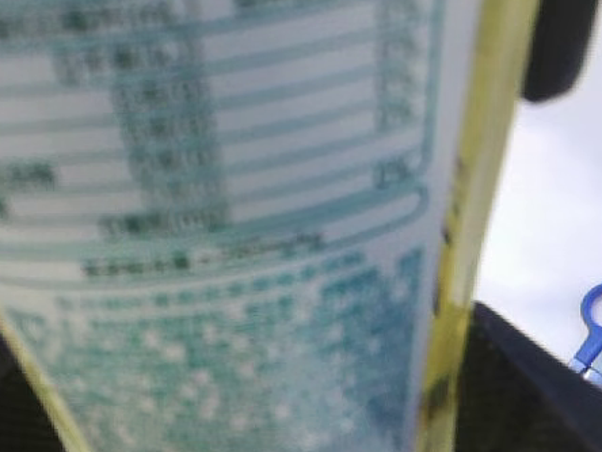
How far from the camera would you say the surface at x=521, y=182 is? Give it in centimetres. 47.5 centimetres from the camera.
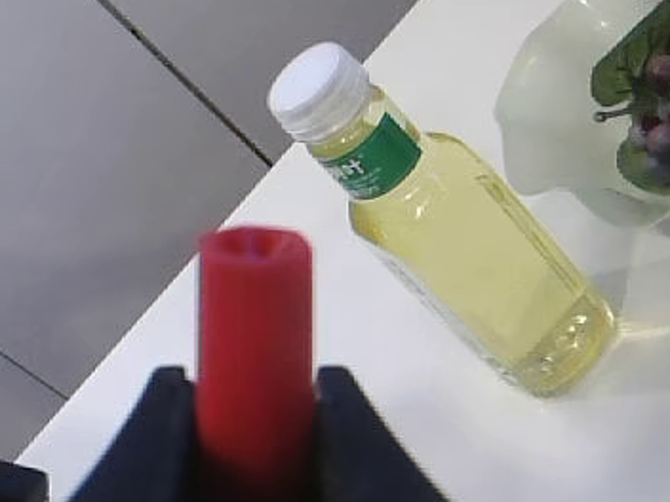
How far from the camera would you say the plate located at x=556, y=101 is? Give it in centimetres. 55.0 centimetres from the camera.
